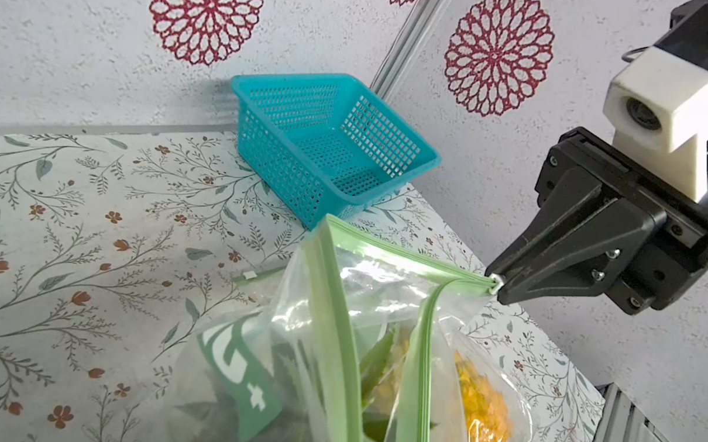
Quick one: the spot at (167,116) or the spot at (481,28), which is farther out from the camera?
(A) the spot at (167,116)
(B) the spot at (481,28)
=> B
Quick one: depth of the spot at (206,103)?
(A) 34.2cm
(B) 64.9cm
=> B
What is the depth value of the spot at (690,44)?
(A) 4.4cm
(B) 8.4cm
(C) 16.1cm
=> C
For the log: distance between the spot at (206,103) and the spot at (287,149)?
(A) 19.8cm
(B) 116.1cm
(C) 35.8cm
(D) 64.4cm
=> A
